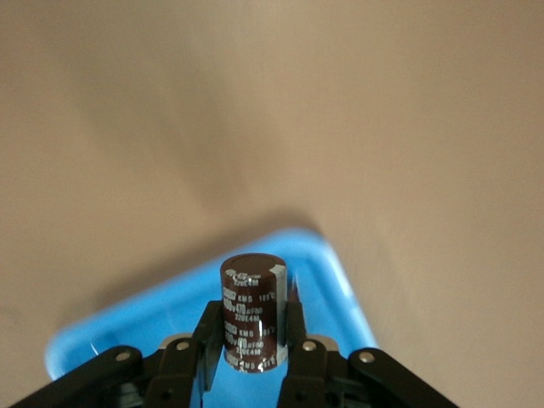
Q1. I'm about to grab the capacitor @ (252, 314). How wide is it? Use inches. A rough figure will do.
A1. About 1 inch.

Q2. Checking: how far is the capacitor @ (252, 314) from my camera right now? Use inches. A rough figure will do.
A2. About 5 inches.

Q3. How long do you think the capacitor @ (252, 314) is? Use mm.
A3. About 50 millimetres.

